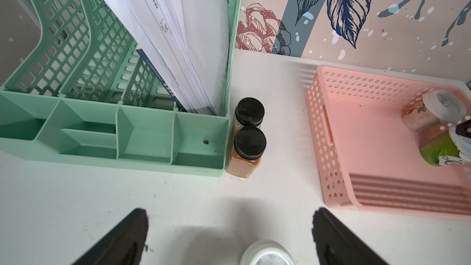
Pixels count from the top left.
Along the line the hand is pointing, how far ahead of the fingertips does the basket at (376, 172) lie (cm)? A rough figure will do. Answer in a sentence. In the gripper's forward direction, the gap from the tips to the basket at (376, 172) measures 20 centimetres.
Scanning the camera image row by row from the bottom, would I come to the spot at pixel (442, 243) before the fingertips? Yes.
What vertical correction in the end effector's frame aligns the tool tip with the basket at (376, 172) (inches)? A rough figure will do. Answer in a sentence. The TCP, moving up or down in gripper coordinates to center on the basket at (376, 172), needs to go 7 inches down.
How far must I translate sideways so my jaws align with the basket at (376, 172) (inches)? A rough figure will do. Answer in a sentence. Compared with the fingertips, the basket at (376, 172) sits off to the side by 11 inches to the right.
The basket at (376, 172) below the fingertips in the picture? No.
